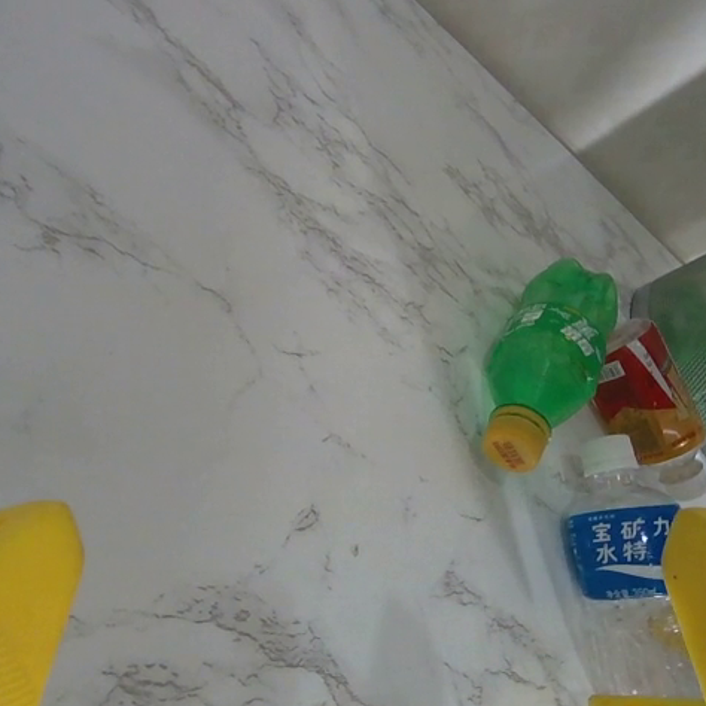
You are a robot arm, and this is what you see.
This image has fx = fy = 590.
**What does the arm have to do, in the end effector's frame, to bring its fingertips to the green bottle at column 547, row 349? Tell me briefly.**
It's 9.3 cm right, 8.0 cm down and 20.8 cm forward.

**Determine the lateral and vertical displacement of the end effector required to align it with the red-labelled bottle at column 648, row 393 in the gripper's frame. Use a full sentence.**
It's 18.7 cm right and 14.6 cm down in the gripper's frame.

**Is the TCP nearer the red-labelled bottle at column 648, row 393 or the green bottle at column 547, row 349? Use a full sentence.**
The jaws are nearer to one of the red-labelled bottle at column 648, row 393 and the green bottle at column 547, row 349, namely the green bottle.

